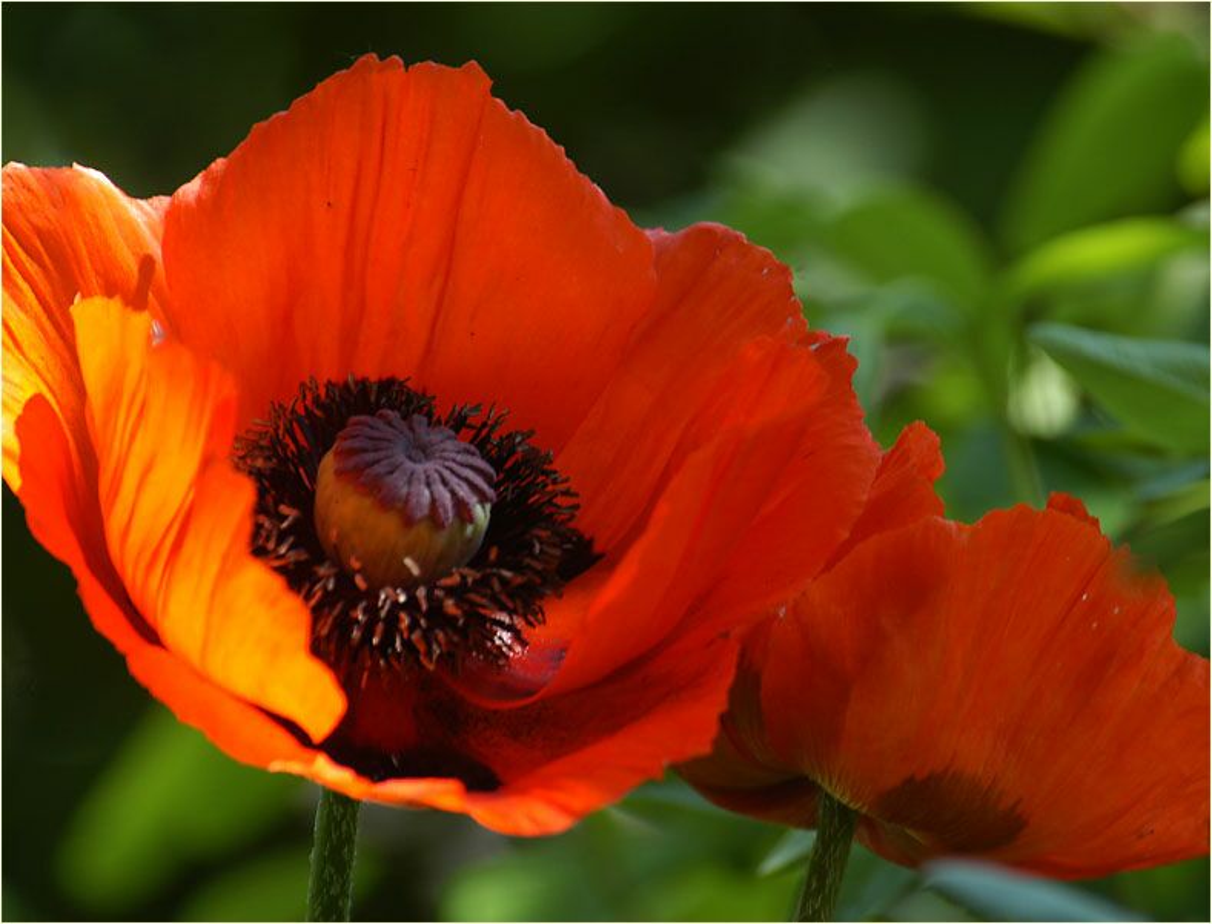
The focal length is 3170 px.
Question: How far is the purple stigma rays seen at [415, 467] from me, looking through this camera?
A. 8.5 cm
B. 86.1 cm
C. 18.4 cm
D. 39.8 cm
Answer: D. 39.8 cm

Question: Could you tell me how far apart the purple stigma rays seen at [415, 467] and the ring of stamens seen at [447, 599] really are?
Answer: 1.8 cm

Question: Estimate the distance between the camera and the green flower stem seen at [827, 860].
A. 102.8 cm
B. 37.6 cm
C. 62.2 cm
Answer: B. 37.6 cm

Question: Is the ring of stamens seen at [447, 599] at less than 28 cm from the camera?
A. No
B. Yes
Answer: A. No

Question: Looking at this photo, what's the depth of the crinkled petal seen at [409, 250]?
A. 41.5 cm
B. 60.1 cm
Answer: A. 41.5 cm

